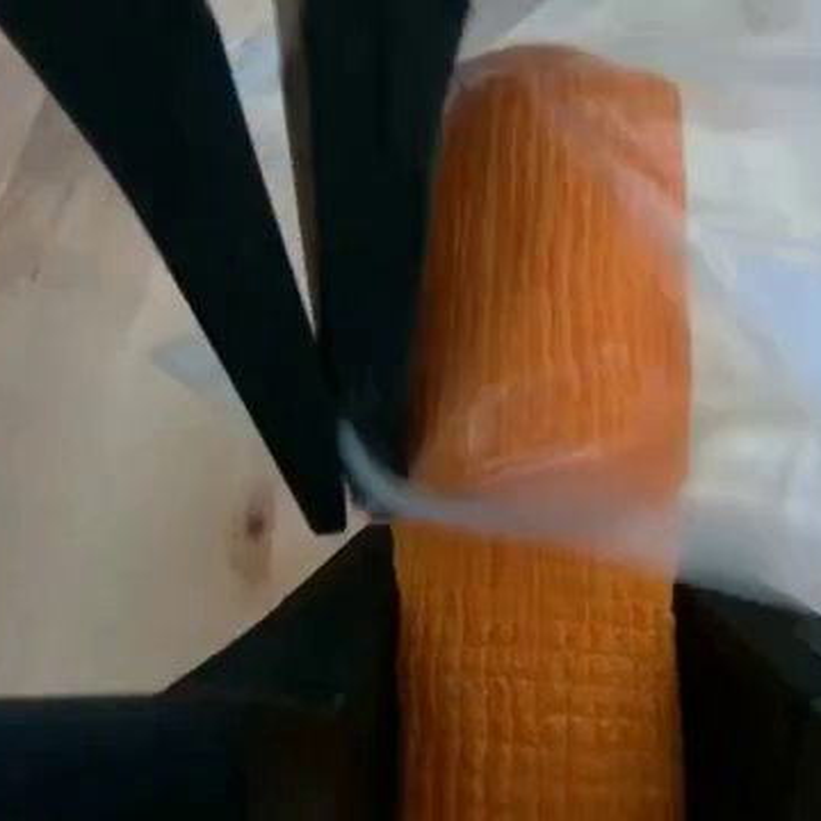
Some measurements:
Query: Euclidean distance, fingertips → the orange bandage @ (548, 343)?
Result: The orange bandage @ (548, 343) is 3.9 centimetres away.
